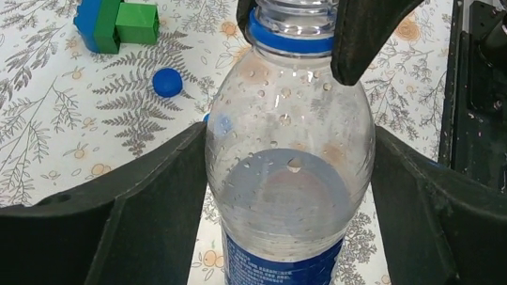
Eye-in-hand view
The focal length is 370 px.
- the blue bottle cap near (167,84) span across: 29 mm
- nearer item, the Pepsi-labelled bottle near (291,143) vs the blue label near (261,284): the Pepsi-labelled bottle
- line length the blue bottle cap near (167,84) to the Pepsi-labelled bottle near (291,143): 309 mm
